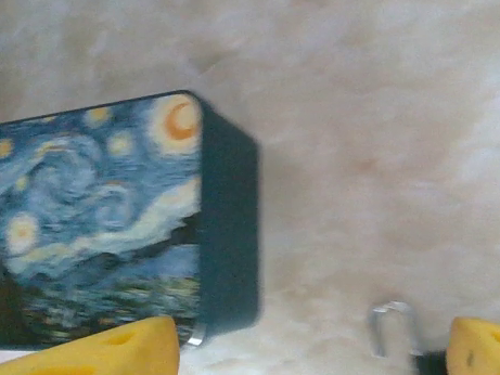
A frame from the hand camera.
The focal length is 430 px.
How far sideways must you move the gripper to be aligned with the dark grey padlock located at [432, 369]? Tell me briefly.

Best guess: 2.5 inches right.

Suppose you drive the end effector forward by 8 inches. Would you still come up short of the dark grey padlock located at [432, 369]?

No.

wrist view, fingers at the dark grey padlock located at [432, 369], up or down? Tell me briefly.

Down, toward the dark grey padlock located at [432, 369].

